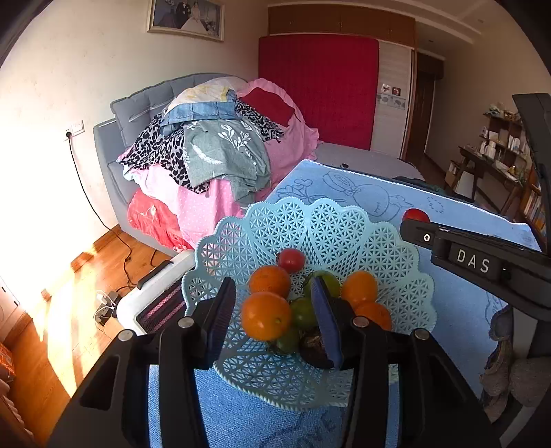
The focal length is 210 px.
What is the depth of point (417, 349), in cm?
5.3
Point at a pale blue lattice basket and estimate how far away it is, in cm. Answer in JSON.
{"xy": [331, 227], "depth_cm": 24.6}
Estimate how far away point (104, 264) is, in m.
1.126
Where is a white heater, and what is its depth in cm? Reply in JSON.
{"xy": [155, 300], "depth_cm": 46.1}
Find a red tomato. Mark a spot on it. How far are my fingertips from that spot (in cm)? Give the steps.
Where the fingertips would meet: at (273, 282), depth ≈ 13.1 cm
Red tomato: at (291, 260), depth ≈ 21.5 cm
Ahead = object depth - fingertip depth = 21.5 - 13.1 = 8.4 cm
Right of the fingertips ≈ 1.9 cm
Down from the fingertips ≈ -0.1 cm
Total distance = √(ahead² + right² + down²) = √(8.4² + 1.9² + (-0.1)²) = 8.6 cm
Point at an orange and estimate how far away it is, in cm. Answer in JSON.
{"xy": [266, 315], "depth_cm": 13.4}
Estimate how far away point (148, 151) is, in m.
1.031
